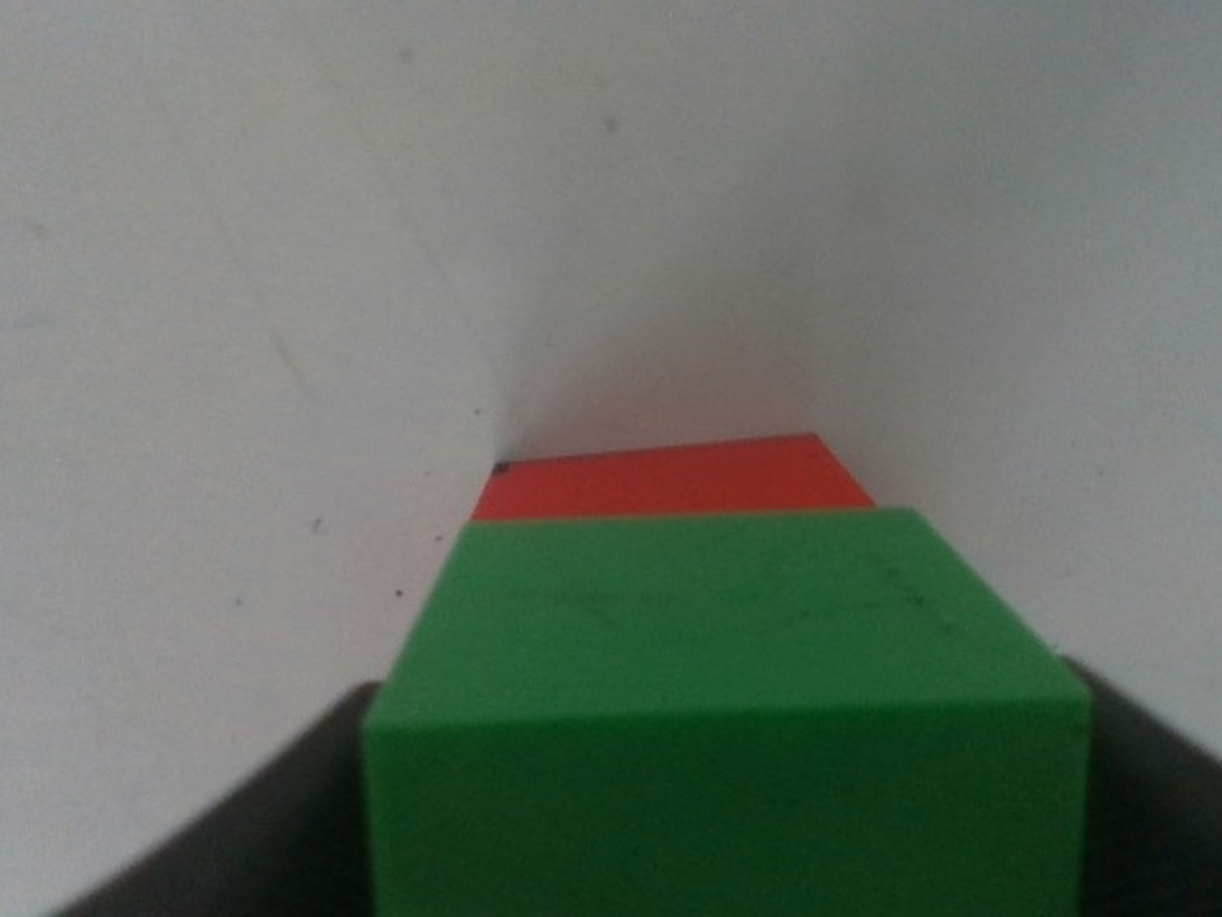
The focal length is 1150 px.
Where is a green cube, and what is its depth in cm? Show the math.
Position in the image: (726, 714)
Edges: (370, 713), (1088, 713)
Apparent size = 1088 - 370 = 718 px
True size ≈ 5.9 cm
Distance from the camera = focal length × true size / apparent size = 1150 × 5.9 / 718 = 9.4 cm
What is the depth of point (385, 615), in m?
0.18
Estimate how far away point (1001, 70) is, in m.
0.17
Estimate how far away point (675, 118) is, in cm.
16.8
